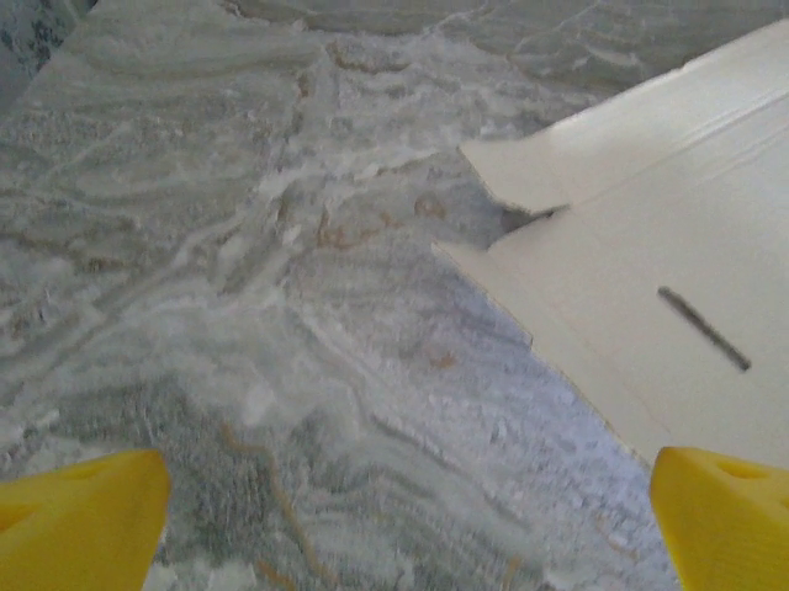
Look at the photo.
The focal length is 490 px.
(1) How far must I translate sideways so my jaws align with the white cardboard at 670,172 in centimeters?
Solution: Looks like 12 centimeters to the right.
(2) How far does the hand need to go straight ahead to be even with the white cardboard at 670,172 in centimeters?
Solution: About 16 centimeters, forward only.
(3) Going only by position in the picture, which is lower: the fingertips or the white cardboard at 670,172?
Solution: The fingertips are lower in the picture.
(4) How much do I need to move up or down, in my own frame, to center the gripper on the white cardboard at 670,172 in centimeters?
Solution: Jog 3 centimeters up.
